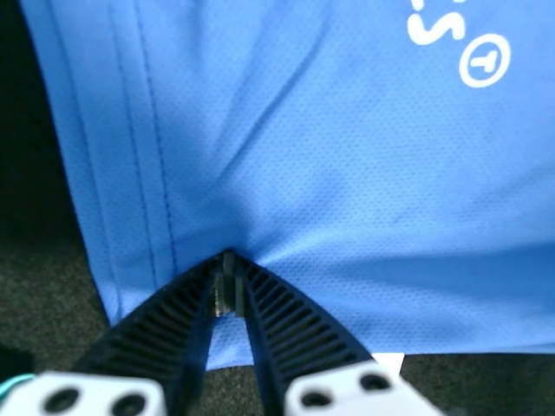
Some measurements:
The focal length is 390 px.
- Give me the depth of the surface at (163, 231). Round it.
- 13 cm
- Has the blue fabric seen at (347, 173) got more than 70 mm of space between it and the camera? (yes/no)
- yes
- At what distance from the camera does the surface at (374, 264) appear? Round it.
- 14 cm
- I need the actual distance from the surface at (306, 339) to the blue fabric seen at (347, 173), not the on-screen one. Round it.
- 6 cm
